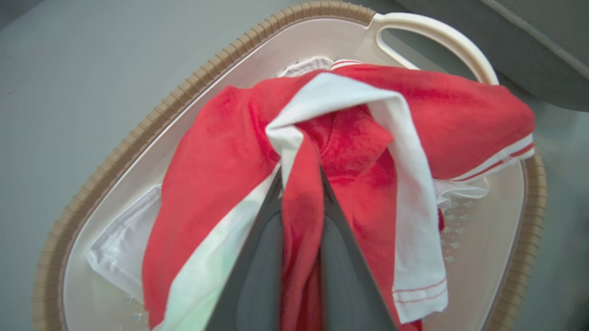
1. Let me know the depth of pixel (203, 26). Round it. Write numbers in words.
thirty-three centimetres
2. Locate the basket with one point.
(138, 134)
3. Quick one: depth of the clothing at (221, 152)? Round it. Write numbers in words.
ten centimetres
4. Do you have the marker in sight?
no
